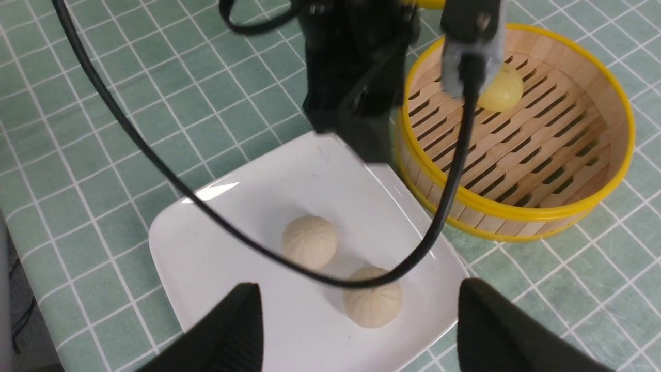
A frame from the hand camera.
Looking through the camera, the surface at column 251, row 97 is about 54.6 centimeters away.
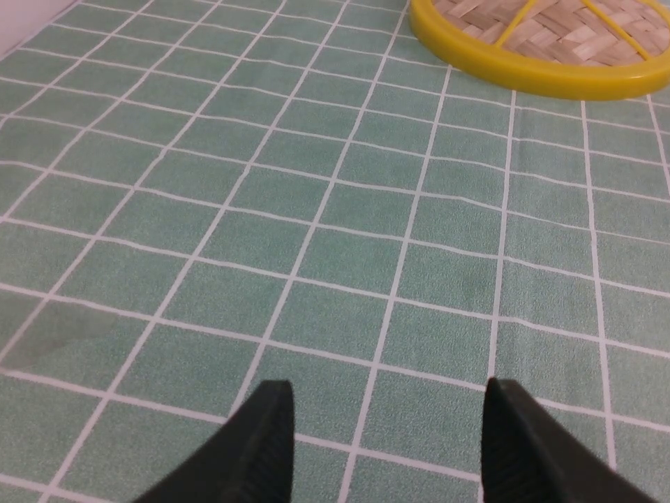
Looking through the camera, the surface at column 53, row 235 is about 32.2 centimeters away.
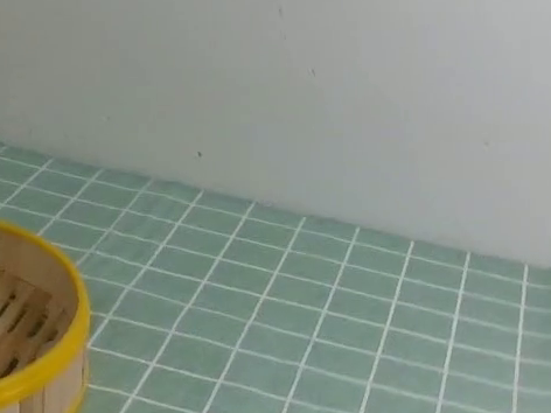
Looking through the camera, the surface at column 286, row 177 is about 94.7 centimeters away.
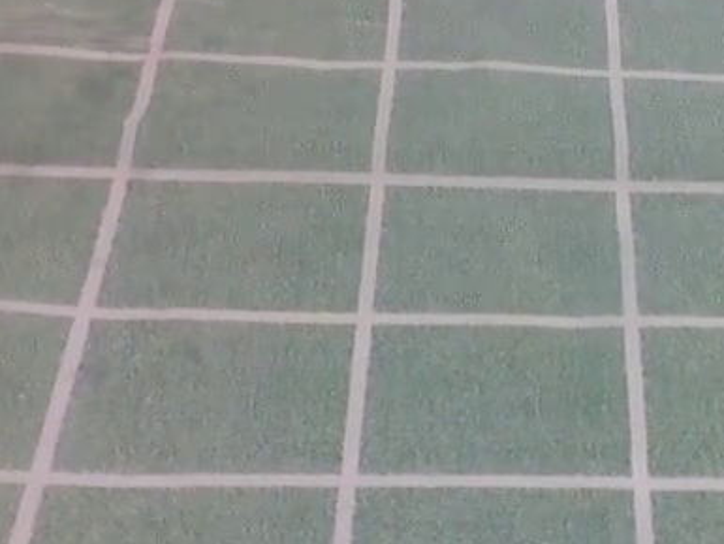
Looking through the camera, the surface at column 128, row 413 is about 29.7 centimeters away.
